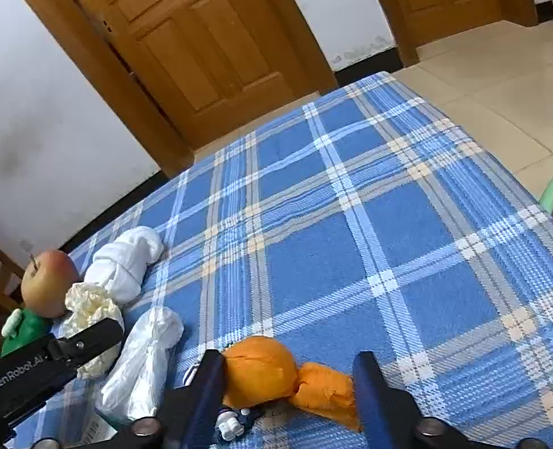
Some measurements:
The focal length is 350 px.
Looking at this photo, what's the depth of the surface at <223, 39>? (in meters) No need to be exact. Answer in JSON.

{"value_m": 1.63}

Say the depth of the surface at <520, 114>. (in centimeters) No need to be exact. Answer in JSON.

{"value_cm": 98}

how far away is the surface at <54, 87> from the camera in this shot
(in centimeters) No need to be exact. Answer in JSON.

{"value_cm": 138}

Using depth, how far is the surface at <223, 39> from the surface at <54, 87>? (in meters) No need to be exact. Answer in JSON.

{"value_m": 0.88}

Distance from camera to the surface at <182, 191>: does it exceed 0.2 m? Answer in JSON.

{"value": true}

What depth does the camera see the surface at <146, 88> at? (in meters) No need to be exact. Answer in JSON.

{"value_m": 1.78}

